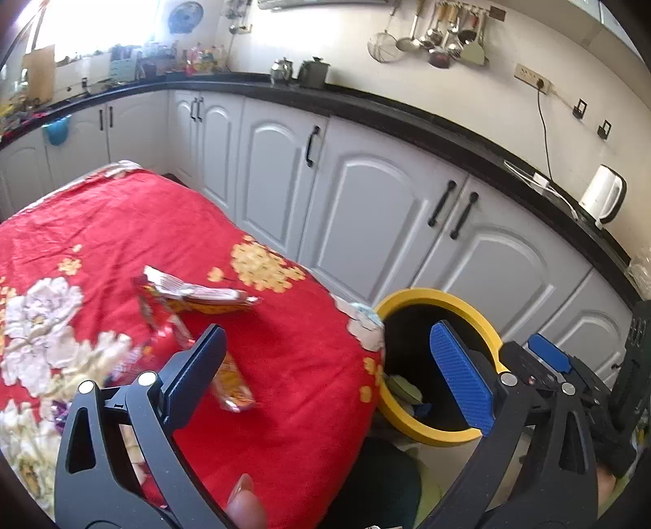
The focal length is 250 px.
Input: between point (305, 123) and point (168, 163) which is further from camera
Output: Point (168, 163).
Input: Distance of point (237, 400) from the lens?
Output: Approx. 165mm.
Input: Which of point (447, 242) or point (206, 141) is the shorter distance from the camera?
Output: Point (447, 242).
